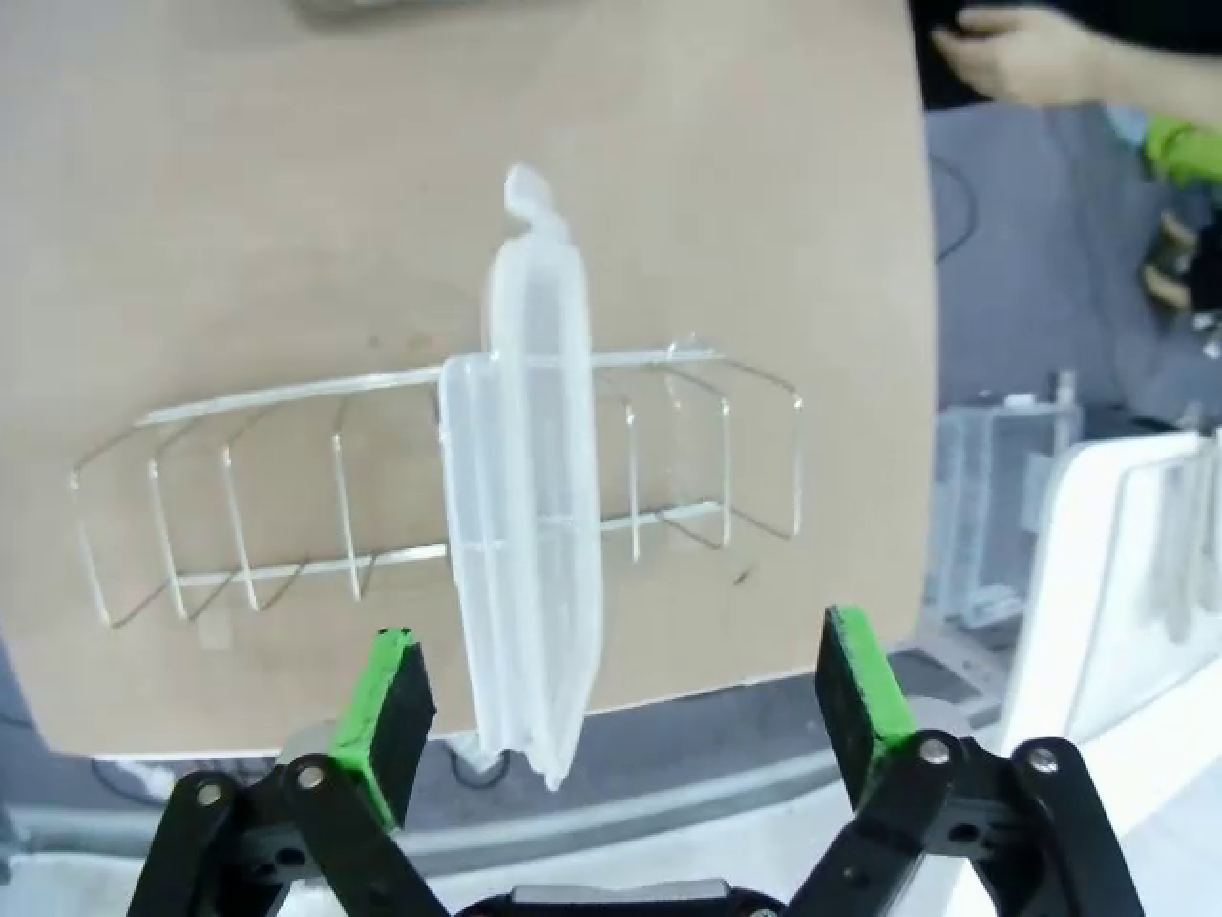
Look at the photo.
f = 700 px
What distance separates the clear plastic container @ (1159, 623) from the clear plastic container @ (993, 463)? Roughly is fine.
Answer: 1029 millimetres
